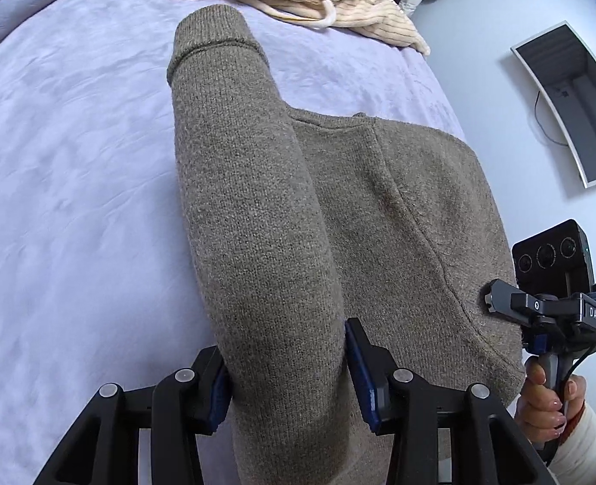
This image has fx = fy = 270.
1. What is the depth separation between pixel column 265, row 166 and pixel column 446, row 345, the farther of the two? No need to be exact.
54 millimeters
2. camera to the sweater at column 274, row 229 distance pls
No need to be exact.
85 millimeters
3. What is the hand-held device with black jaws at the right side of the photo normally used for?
It is normally used for gripping and holding objects.
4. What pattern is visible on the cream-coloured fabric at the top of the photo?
The cream-coloured fabric has a pattern of stripes.
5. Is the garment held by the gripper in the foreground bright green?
No, it is greyish brown.
